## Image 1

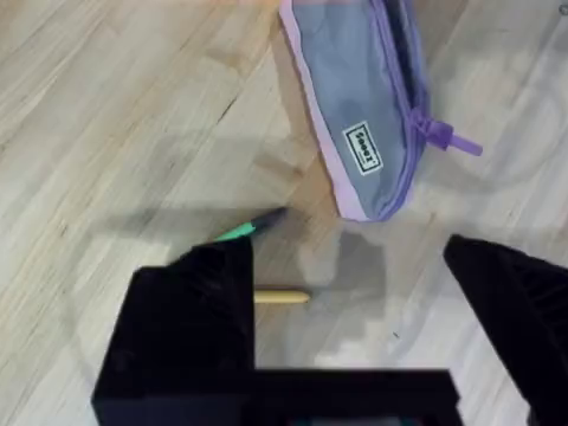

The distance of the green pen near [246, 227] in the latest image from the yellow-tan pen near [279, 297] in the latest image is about 6.6 centimetres.
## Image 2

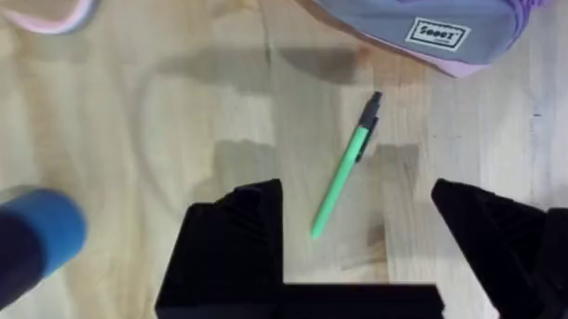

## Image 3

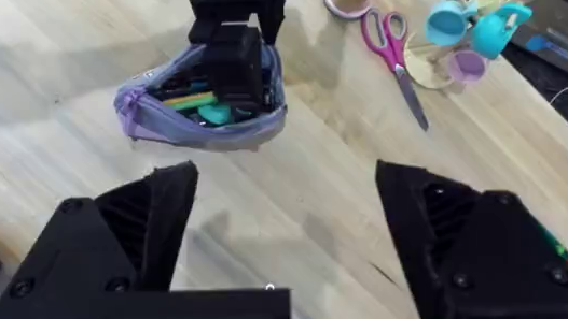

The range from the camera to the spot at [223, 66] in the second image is 30.4 centimetres.
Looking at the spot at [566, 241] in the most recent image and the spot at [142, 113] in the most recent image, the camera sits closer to the spot at [142, 113] in the most recent image.
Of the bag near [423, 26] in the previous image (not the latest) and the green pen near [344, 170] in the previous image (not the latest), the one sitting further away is the green pen.
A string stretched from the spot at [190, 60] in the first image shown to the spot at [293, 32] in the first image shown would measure 9.6 centimetres.
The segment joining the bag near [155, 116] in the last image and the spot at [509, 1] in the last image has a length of 45.5 centimetres.
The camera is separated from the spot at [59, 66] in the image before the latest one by 30.5 centimetres.
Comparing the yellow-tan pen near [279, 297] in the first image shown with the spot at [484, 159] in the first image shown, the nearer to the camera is the yellow-tan pen near [279, 297] in the first image shown.
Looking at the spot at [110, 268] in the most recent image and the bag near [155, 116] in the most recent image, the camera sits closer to the spot at [110, 268] in the most recent image.
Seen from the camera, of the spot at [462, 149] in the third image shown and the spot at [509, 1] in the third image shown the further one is the spot at [462, 149] in the third image shown.
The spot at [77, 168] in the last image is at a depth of 50.0 centimetres.
